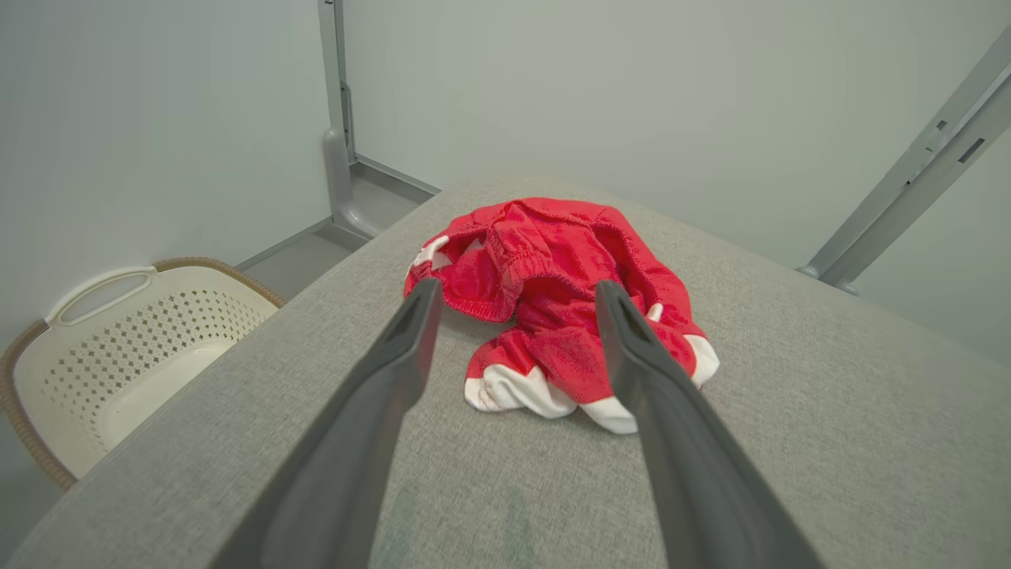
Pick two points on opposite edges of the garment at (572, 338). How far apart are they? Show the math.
Actual size ≈ 15.3 cm
Edges: (493, 204), (629, 434)
Size in the image = √((629 − 493)² + (434 − 204)²) = 267 px
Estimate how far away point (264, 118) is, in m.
0.518
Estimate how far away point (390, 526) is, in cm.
15.9
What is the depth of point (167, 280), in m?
0.488
